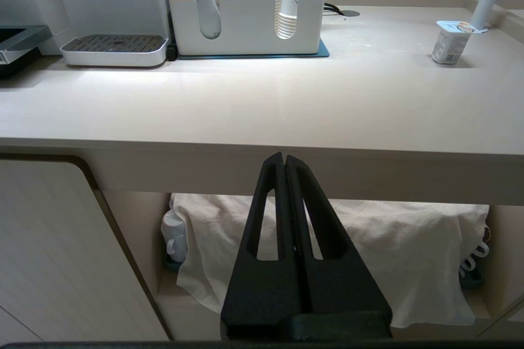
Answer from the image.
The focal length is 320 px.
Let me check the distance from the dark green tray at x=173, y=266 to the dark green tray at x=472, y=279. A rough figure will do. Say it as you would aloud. Seven hundred thirty-one millimetres.
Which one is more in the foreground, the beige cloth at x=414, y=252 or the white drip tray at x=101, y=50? The white drip tray.
